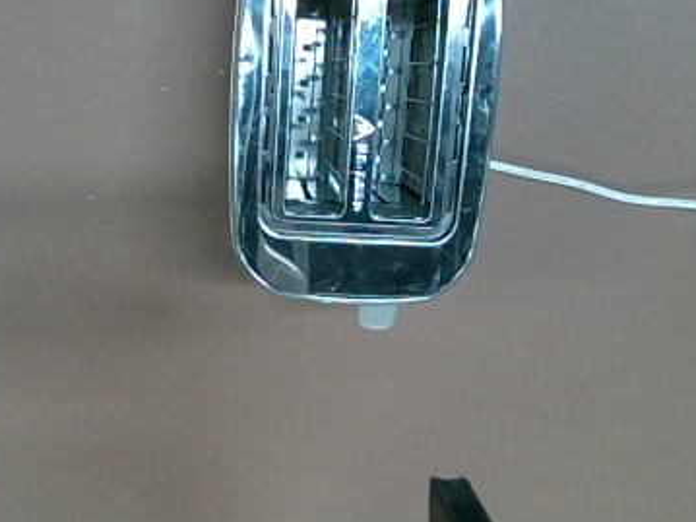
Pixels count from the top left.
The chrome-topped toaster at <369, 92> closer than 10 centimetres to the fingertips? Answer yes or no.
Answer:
No.
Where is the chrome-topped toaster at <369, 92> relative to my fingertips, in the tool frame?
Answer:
7.8 centimetres to the right; 10.2 centimetres up; 28.8 centimetres forward.
